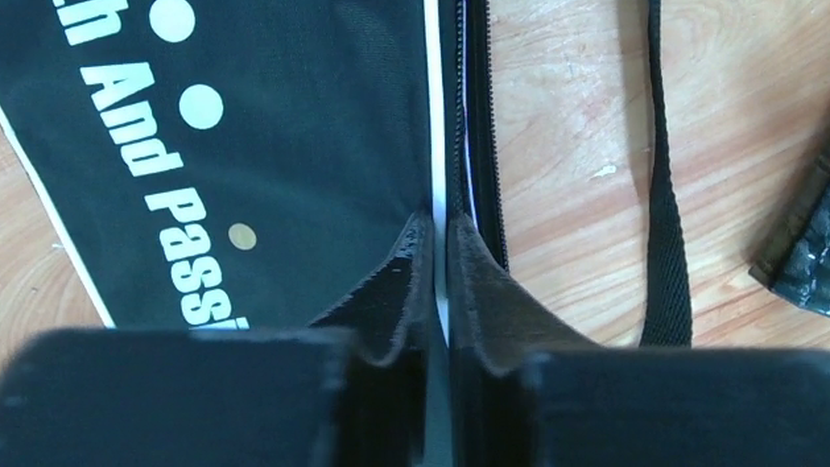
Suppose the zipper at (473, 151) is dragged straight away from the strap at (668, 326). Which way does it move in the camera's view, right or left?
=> left
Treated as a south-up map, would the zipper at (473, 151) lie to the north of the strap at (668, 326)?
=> no
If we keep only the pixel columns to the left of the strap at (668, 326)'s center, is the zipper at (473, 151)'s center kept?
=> yes
